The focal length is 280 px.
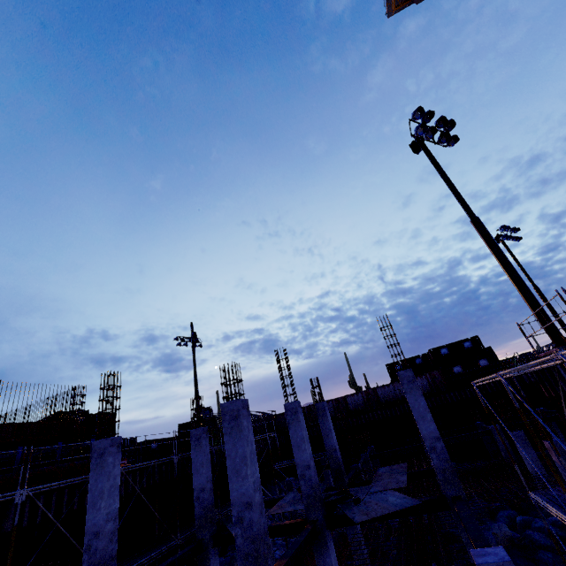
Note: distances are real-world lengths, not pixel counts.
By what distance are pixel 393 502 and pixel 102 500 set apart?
9.64 m

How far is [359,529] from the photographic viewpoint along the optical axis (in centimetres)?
1410

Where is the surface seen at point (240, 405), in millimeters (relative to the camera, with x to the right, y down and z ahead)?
(-1224, 3496, 8078)

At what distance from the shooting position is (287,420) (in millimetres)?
12195

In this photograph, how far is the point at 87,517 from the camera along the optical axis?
27.9ft

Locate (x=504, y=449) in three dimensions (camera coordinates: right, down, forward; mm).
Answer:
(15950, 12002, 20375)

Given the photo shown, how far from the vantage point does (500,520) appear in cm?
1636

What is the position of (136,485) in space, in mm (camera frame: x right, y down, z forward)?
(-8190, 11308, 15836)

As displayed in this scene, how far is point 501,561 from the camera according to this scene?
202 inches

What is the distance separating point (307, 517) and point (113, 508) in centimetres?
670

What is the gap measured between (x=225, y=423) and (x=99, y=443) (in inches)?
188

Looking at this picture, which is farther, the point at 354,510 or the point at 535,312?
the point at 354,510

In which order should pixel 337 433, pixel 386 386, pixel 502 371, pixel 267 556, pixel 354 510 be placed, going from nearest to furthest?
pixel 267 556 < pixel 502 371 < pixel 354 510 < pixel 337 433 < pixel 386 386

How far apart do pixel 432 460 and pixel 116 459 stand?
10777 mm

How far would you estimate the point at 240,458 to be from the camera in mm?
7473

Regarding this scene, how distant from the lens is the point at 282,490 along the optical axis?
28047 millimetres

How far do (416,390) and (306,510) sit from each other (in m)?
6.18

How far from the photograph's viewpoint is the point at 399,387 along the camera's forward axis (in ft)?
114

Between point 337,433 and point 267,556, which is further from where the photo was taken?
point 337,433

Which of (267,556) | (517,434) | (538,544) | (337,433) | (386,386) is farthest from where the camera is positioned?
(386,386)

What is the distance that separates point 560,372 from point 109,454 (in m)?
14.5

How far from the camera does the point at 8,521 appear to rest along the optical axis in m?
10.7

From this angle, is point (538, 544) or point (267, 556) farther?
point (538, 544)
